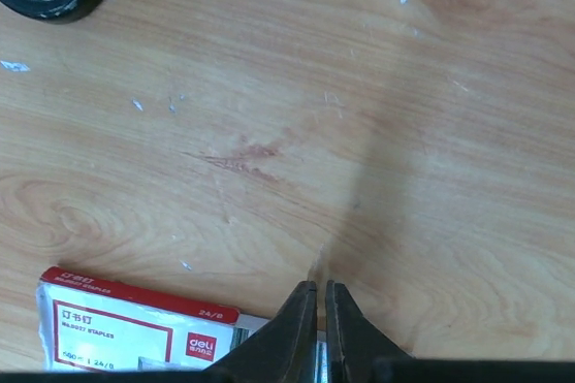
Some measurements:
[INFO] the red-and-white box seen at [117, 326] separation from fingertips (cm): 6.5
